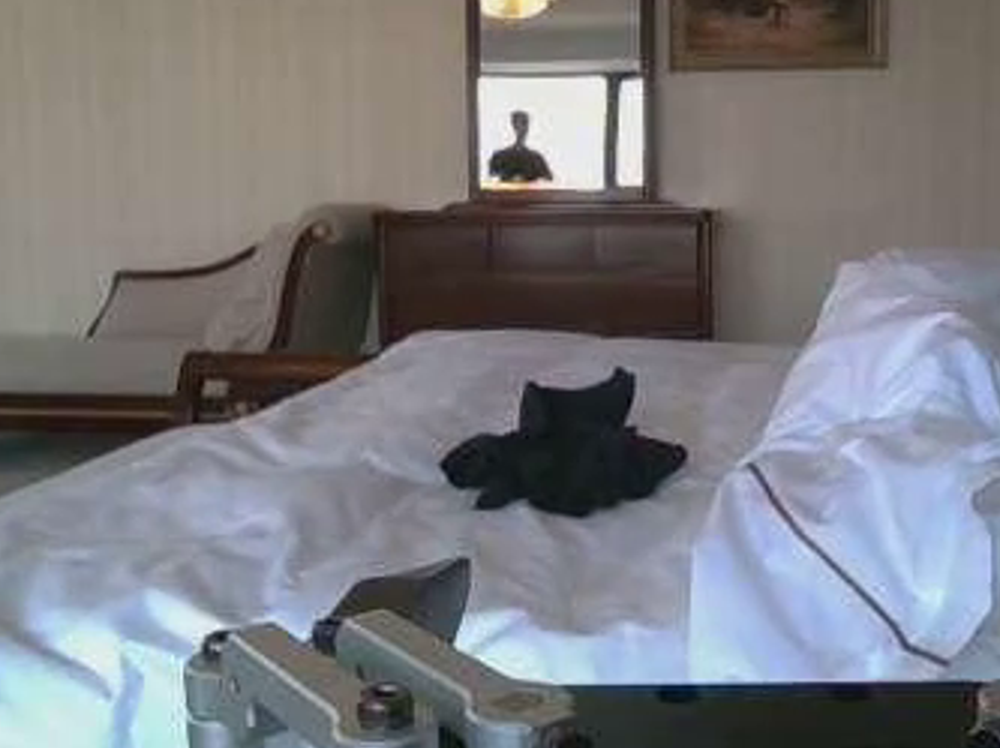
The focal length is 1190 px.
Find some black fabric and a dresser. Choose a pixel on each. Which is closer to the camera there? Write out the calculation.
Black fabric: pixel (575, 458), depth ~ 121.9 cm
Dresser: pixel (463, 265), depth ~ 399.1 cm
Depths: 121.9 < 399.1
Closer: black fabric
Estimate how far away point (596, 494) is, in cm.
116.8
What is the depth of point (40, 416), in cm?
398.6
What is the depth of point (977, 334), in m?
0.88
